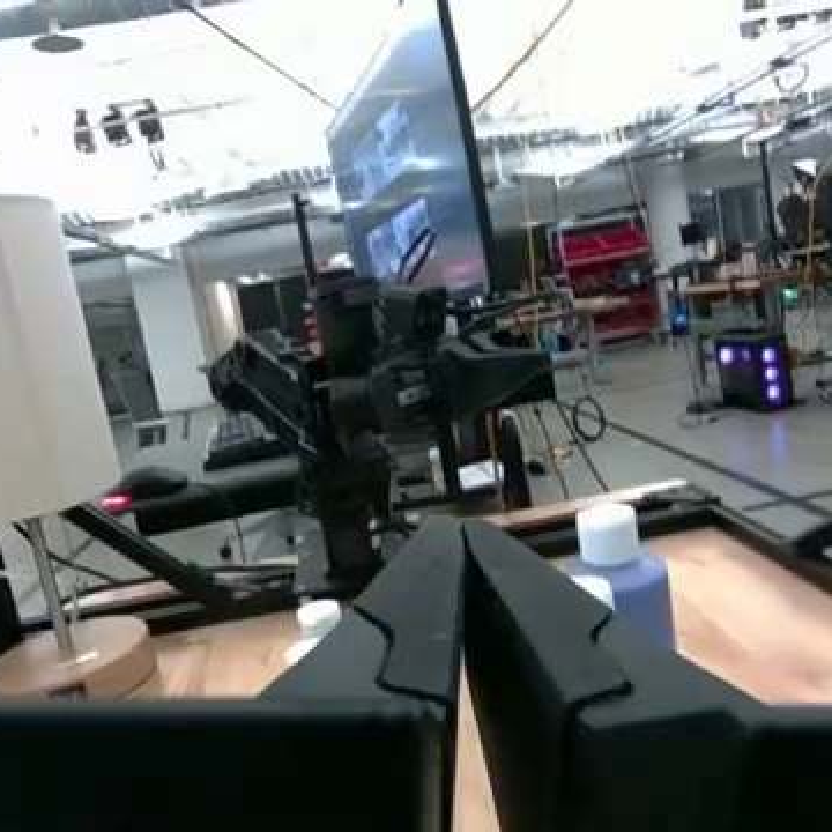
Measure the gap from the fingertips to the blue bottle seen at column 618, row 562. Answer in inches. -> 10.2 inches
